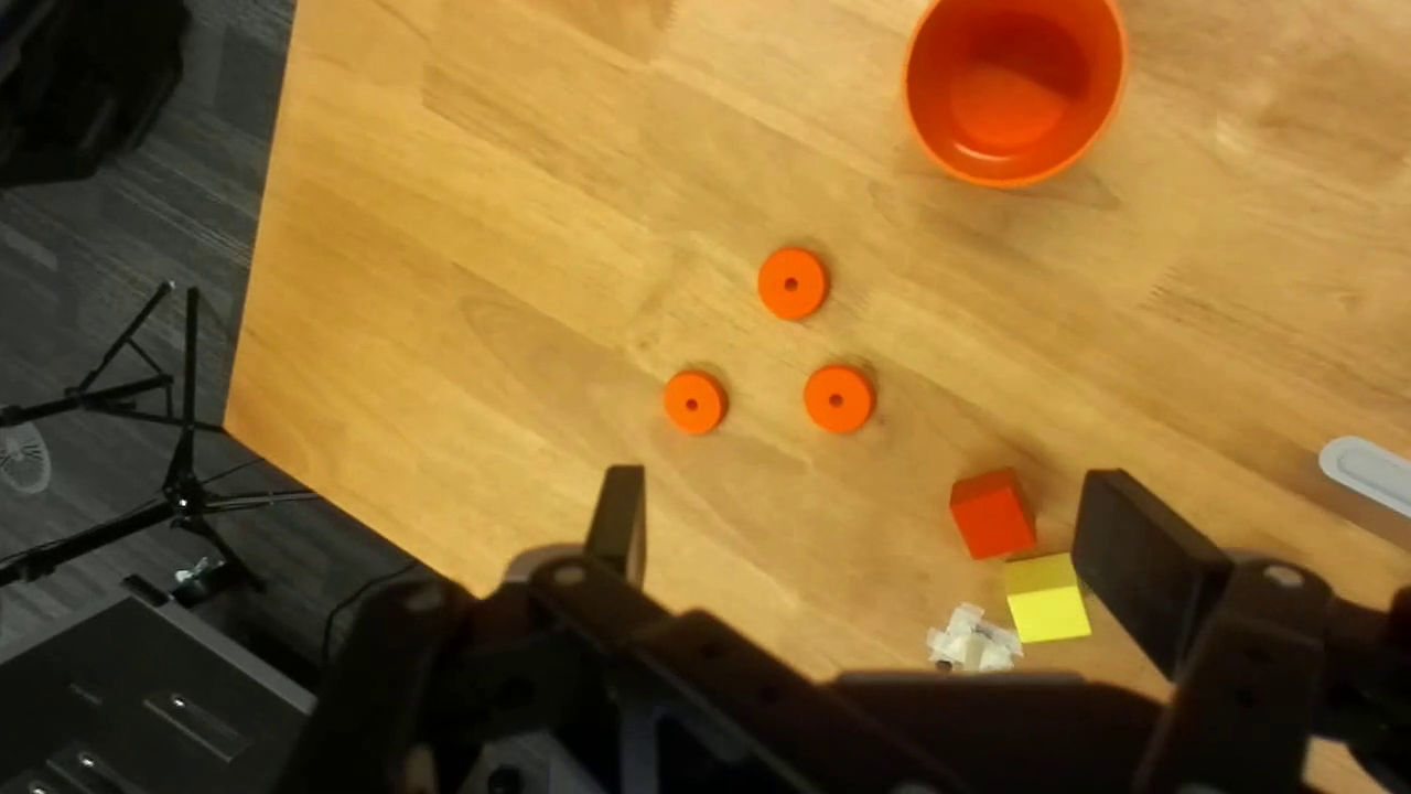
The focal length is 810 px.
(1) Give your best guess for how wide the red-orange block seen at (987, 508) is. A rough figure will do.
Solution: 3 cm.
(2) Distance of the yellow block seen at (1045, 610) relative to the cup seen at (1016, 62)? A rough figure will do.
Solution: 26 cm.
